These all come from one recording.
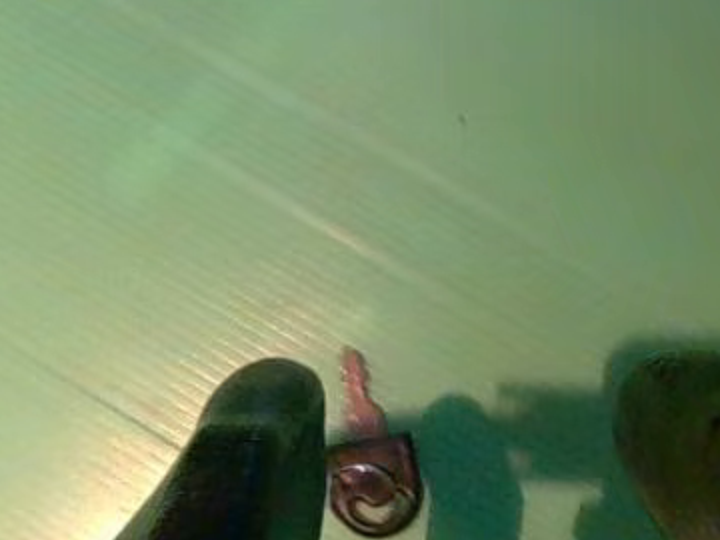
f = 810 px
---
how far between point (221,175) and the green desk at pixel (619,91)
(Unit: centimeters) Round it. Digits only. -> 10
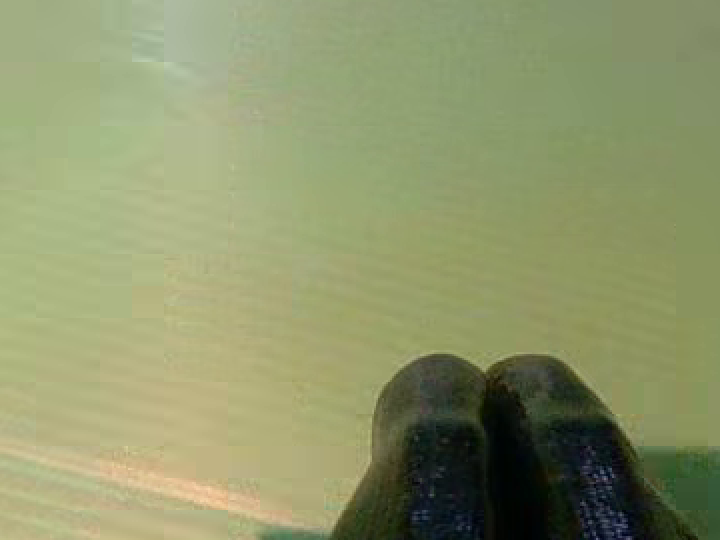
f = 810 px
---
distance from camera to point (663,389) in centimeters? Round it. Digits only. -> 12
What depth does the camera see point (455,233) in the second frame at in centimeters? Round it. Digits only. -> 14
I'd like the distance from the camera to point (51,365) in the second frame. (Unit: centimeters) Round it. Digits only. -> 12
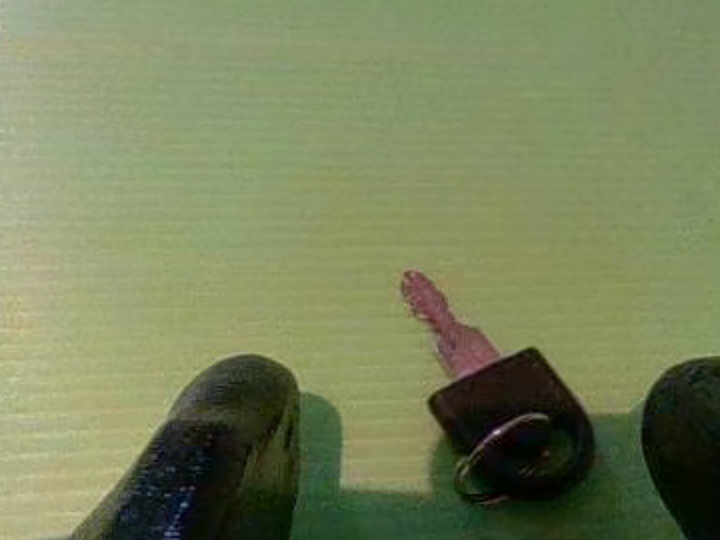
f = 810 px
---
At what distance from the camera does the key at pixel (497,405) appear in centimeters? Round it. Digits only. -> 11
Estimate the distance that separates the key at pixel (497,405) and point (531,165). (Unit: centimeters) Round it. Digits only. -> 5
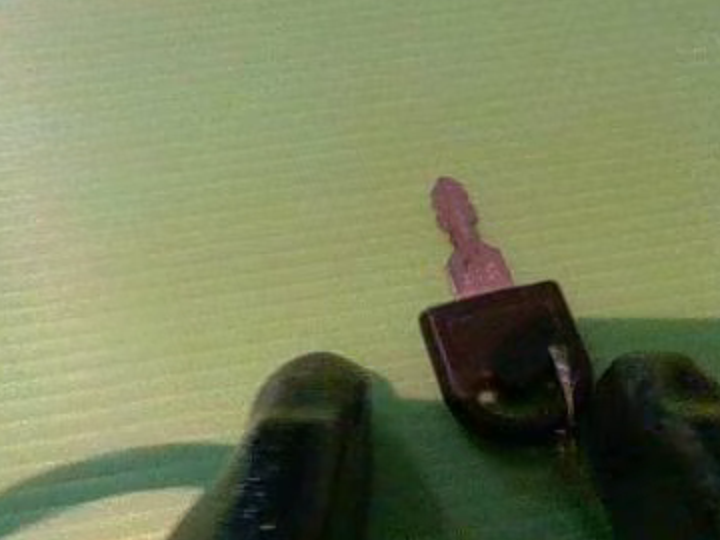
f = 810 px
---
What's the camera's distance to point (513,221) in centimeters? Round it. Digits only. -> 12
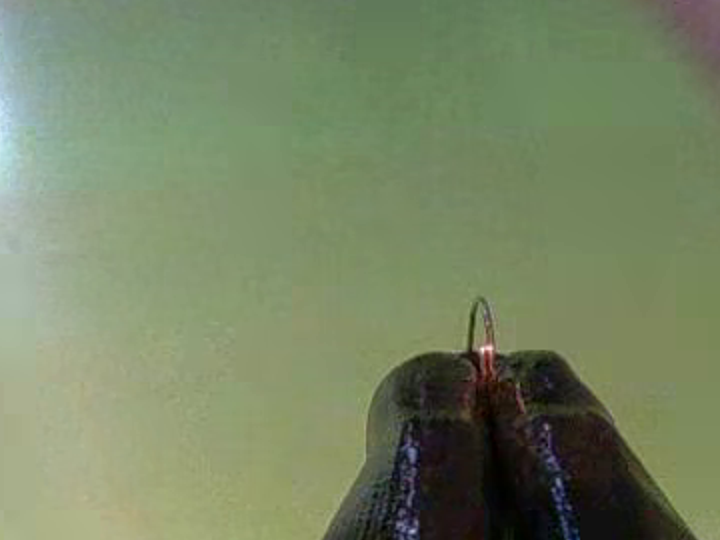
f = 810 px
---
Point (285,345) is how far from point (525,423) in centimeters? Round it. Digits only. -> 14
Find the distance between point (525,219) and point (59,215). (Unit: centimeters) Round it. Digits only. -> 14
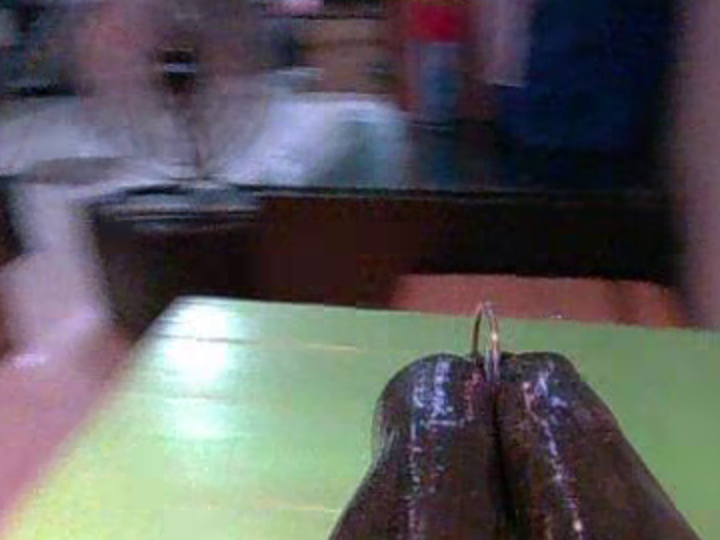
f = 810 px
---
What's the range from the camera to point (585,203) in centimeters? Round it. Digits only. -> 89
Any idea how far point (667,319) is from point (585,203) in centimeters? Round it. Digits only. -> 16
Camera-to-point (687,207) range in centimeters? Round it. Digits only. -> 85
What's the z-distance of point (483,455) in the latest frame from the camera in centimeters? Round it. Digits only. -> 7
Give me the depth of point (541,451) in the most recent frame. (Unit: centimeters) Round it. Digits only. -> 7
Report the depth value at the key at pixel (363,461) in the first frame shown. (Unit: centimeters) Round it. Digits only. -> 17
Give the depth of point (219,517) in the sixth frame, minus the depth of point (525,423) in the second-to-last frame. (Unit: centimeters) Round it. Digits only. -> 36
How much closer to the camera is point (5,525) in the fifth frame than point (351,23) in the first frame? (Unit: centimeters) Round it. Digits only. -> 3
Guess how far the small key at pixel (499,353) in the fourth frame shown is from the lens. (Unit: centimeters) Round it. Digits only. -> 11
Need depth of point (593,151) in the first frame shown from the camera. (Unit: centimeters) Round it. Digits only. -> 19
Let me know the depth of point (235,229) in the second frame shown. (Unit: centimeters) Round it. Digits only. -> 14
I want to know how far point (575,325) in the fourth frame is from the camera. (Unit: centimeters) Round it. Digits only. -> 11
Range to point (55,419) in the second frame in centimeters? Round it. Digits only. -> 12
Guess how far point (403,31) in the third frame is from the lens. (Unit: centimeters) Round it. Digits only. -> 17
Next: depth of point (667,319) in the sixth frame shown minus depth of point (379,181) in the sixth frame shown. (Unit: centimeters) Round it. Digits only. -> -16
